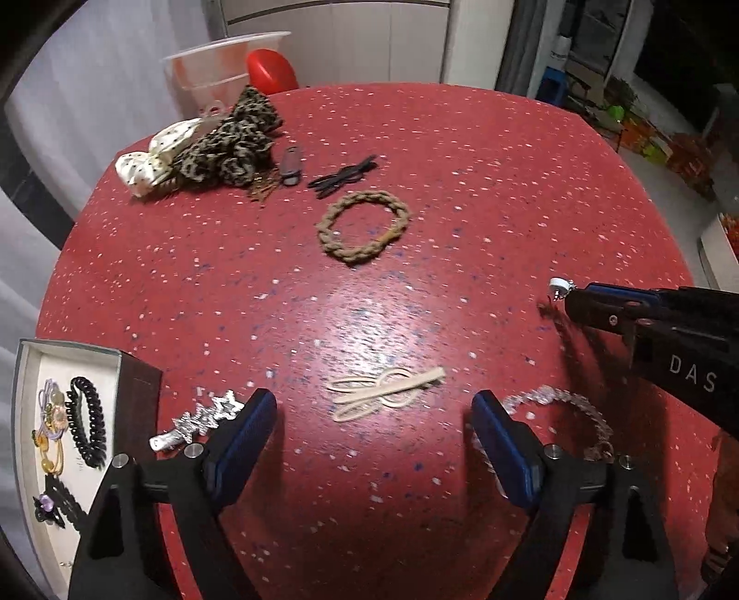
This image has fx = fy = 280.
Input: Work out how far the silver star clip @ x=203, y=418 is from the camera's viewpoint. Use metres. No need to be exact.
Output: Its depth is about 0.12 meters.
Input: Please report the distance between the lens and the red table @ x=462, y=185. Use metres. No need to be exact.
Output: 0.19 meters.
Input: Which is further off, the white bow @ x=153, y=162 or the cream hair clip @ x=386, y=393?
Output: My answer is the white bow.
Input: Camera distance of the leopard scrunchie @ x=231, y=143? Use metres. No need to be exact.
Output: Roughly 0.17 meters.
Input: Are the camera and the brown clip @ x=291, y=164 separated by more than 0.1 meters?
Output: yes
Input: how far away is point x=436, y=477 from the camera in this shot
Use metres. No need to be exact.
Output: Depth: 0.11 meters.
